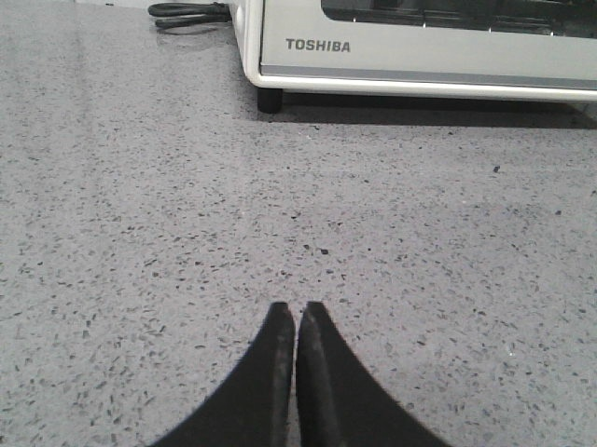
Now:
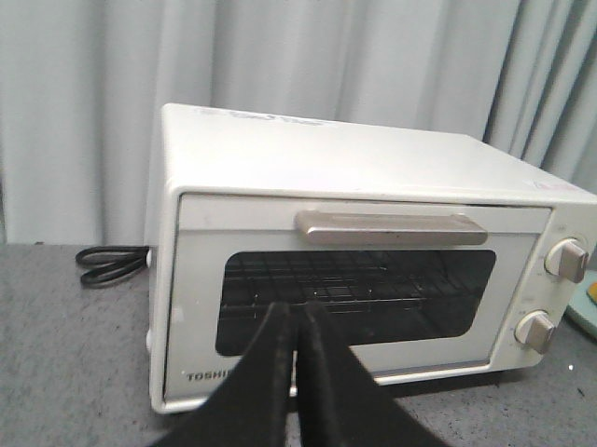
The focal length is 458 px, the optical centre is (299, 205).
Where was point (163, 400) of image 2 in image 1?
[260, 72]
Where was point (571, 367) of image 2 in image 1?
out of view
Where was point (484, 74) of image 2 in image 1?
out of view
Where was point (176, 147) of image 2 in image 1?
out of view
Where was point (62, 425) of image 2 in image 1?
[148, 108]
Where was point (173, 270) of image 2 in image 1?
out of view
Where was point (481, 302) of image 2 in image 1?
out of view
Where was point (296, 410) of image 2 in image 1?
on the gripper
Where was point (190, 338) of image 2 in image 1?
out of view
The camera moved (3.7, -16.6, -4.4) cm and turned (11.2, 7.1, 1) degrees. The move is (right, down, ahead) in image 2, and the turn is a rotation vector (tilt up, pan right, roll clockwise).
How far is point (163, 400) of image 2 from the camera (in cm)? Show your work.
In image 1: (260, 72)
Lens distortion: small
With the camera's turn undone = (260, 72) rotated by (-11.2, -7.1, -1) degrees = (203, 165)
Parallax in y = 165 - 400 = -235 px
Pixels from centre = 165 - 205 = -40 px
Depth = (focal length * move down - pixels from centre * move ahead) / parallax = (458 * (-16.6) - (-40) * (-4.4)) / (-235) = (-7602.8 - 176) / (-235) = -7778.8 / (-235) = 33.1 cm
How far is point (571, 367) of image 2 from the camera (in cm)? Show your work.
In image 1: out of view, so can't triangulate
Depth by eye ~ 49.8 cm
